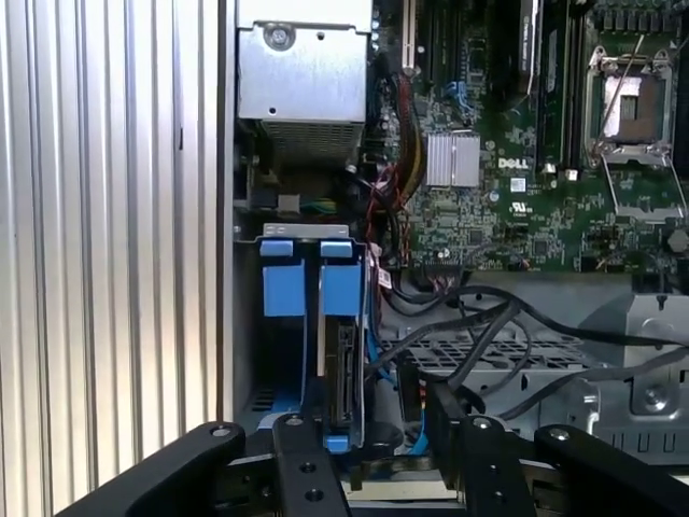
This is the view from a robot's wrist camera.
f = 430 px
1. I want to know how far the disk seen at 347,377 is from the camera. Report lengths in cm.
23.1
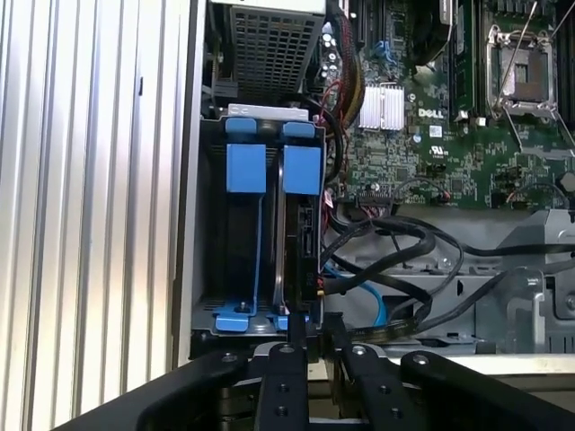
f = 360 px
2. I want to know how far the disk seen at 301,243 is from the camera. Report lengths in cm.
19.5
